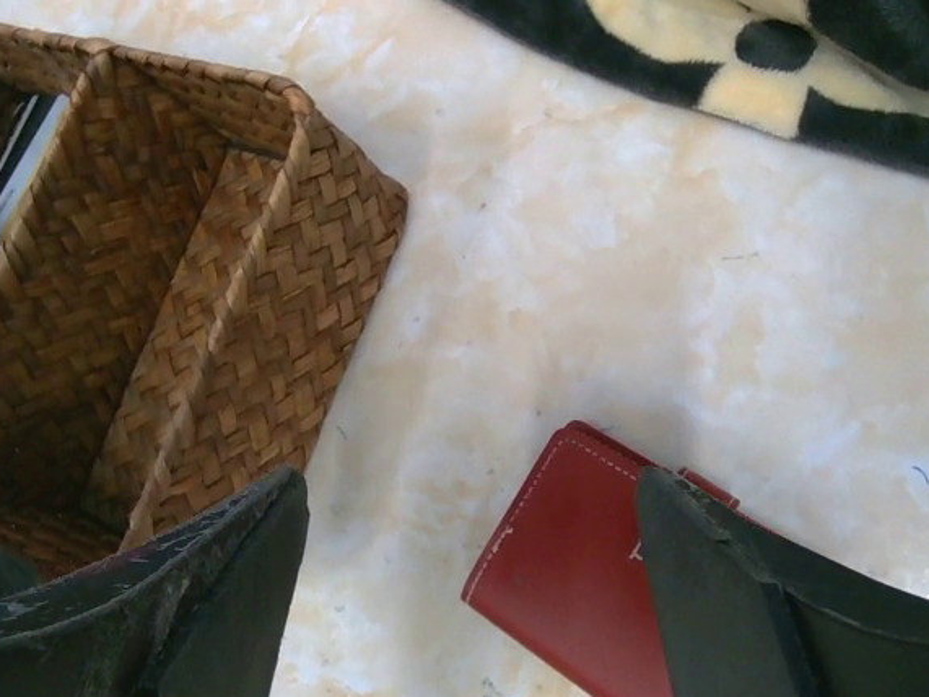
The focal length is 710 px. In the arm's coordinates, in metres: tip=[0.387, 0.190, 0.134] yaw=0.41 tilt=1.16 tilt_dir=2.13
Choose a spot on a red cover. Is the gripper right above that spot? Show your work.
Red cover: pixel (557, 588)
Spot straight below the gripper: (569, 516)
Gap right in the picture ≈ -0.005 m
Gap up in the picture ≈ -0.024 m
Picture right, in the arm's axes = (cos(yaw), sin(yaw)) = (cos(0.41), sin(0.41)) = (0.917, 0.399)
Picture up, in the arm's axes = (-sin(yaw), cos(yaw)) = (-0.399, 0.917)
Move = gap right · picture right + gap up · picture up = -0.005 · (0.917, 0.399) + (-0.024) · (-0.399, 0.917) = (0.005, -0.024) m
New position = tip + move = (0.387, 0.190) + (0.005, -0.024) = (0.392, 0.166) m
Length of the move = √(0.005² + (-0.024)²) = 0.025 m
Lined up (within 0.02 m)? 0.025 ≥ 0.02, so no
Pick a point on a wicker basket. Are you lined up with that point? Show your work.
Wicker basket: pixel (189, 263)
Spot straight below the gripper: (569, 516)
Gap right in the picture ≈ -0.182 m
Gap up in the picture ≈ 0.123 m
Picture right, in the arm's axes = (cos(yaw), sin(yaw)) = (cos(0.41), sin(0.41)) = (0.917, 0.399)
Picture up, in the arm's axes = (-sin(yaw), cos(yaw)) = (-0.399, 0.917)
Move = gap right · picture right + gap up · picture up = -0.182 · (0.917, 0.399) + 0.123 · (-0.399, 0.917) = (-0.216, 0.040) m
New position = tip + move = (0.387, 0.190) + (-0.216, 0.040) = (0.171, 0.230) m
Length of the move = √((-0.216)² + 0.040²) = 0.220 m
Lined up (within 0.02 m)? 0.220 ≥ 0.02, so no
